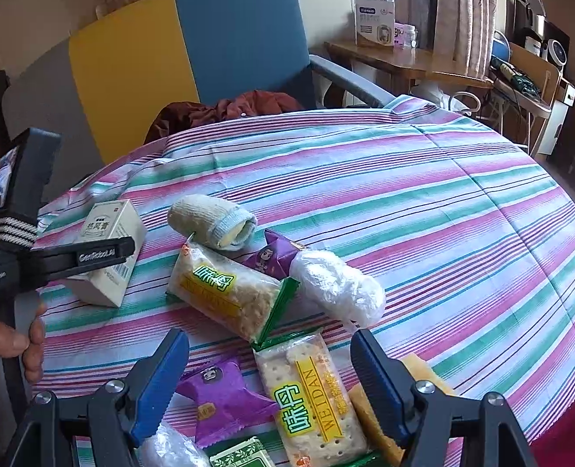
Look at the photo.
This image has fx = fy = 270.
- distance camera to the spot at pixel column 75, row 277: 7.1 inches
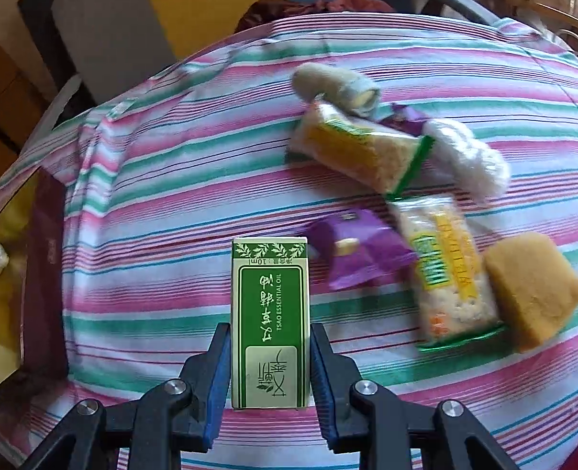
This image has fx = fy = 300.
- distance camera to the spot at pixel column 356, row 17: 13.2 inches
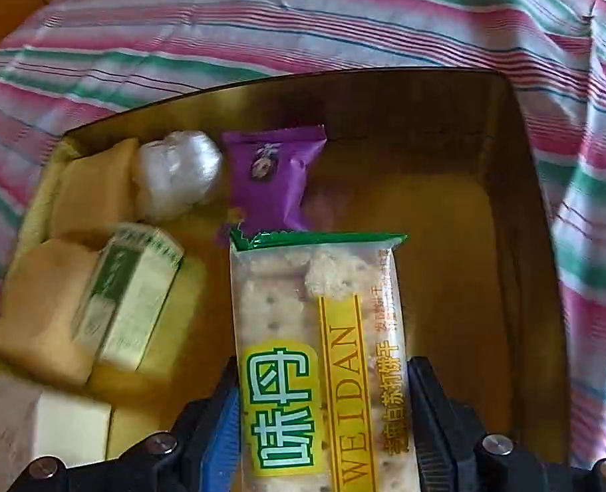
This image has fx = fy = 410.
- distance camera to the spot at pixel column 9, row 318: 7.3 inches
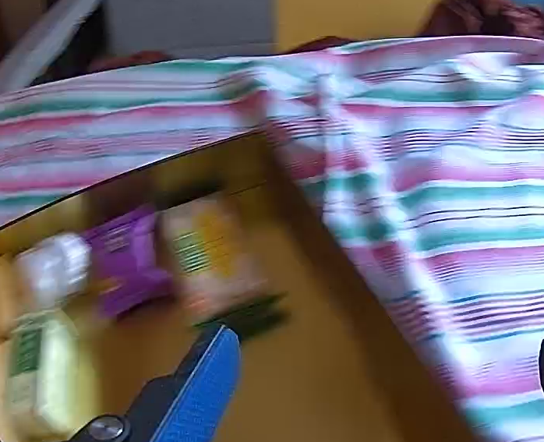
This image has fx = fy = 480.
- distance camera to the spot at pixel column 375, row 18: 35.6 inches
